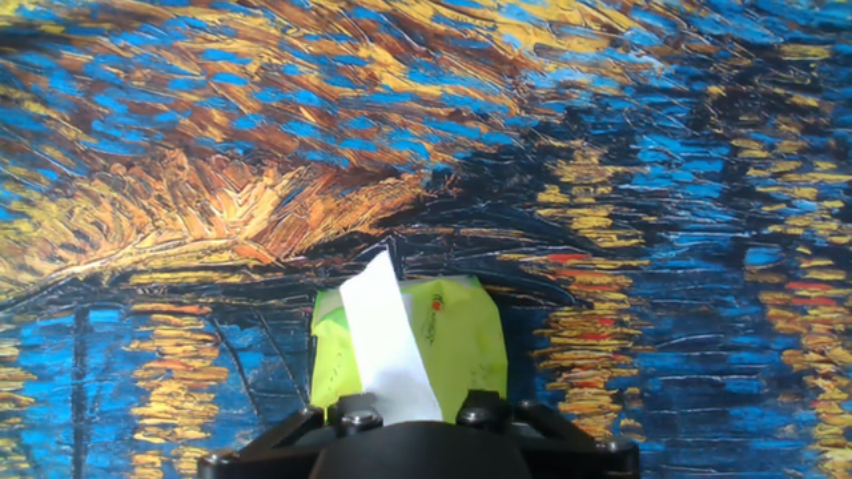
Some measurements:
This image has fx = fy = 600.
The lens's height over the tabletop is 36.7 centimeters.
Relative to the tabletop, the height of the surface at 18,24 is 2.5 centimeters.
